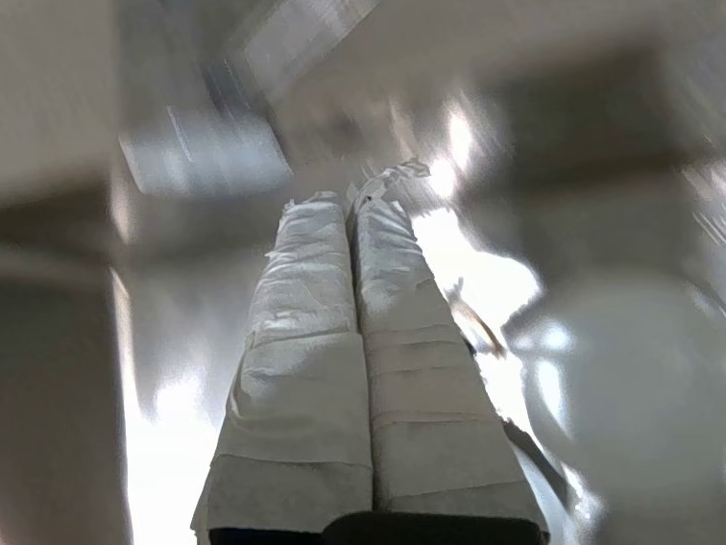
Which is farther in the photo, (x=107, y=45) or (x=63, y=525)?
(x=63, y=525)

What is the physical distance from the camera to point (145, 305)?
19.22 inches

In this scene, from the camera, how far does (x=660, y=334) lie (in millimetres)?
379

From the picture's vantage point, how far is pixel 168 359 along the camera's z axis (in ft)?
1.587

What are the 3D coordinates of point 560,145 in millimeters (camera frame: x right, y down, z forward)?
(97, -63, 320)

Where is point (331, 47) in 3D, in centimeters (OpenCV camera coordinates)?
(-1.2, -8.5, 23.2)

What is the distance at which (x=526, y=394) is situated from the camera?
39.4 cm

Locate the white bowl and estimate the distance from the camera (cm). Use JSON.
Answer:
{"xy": [637, 385], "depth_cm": 38.8}

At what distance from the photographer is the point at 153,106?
0.790 feet

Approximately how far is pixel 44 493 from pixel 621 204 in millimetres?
425

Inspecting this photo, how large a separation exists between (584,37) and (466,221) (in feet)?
0.737

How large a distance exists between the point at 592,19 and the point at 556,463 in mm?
276

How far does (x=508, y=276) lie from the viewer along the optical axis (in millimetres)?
425

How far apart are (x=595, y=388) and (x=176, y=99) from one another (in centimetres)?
29.7

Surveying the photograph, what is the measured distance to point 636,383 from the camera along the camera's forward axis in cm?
38.8

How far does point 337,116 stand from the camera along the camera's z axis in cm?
23.5
